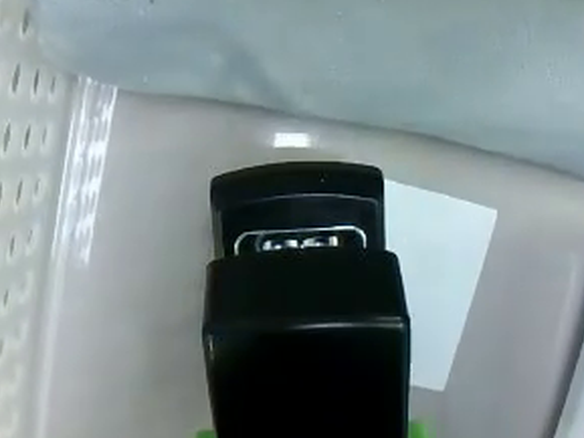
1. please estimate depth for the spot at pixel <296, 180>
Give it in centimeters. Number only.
12.8
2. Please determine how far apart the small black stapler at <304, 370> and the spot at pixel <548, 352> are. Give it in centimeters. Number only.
11.7
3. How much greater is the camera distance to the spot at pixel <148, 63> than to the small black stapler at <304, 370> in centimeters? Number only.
4.4
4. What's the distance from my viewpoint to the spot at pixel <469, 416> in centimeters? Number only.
19.1
